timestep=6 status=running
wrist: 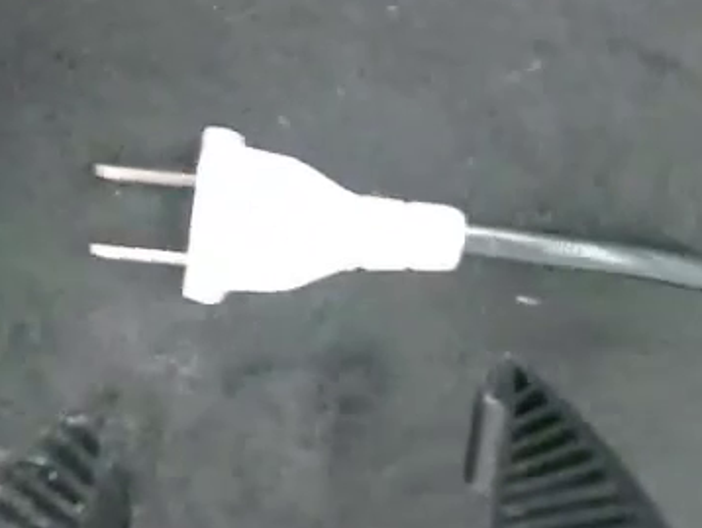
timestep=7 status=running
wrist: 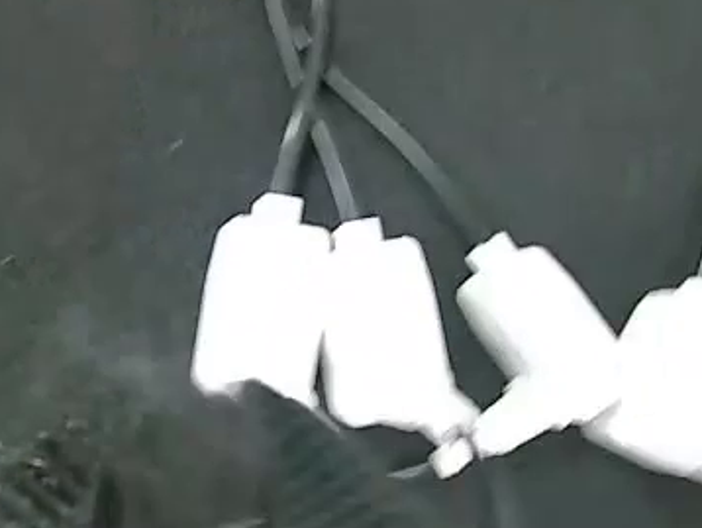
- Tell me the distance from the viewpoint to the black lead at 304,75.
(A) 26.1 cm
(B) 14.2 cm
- A
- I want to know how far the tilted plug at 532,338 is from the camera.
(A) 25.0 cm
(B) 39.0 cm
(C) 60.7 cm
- A
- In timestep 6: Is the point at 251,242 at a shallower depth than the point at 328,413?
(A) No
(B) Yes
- B
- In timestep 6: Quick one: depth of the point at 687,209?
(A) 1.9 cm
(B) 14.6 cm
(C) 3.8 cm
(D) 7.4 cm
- B
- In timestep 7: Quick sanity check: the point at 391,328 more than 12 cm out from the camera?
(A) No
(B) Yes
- B
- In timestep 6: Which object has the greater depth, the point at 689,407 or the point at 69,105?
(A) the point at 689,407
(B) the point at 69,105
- A
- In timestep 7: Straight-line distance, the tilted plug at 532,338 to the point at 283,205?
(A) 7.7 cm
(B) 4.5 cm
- A
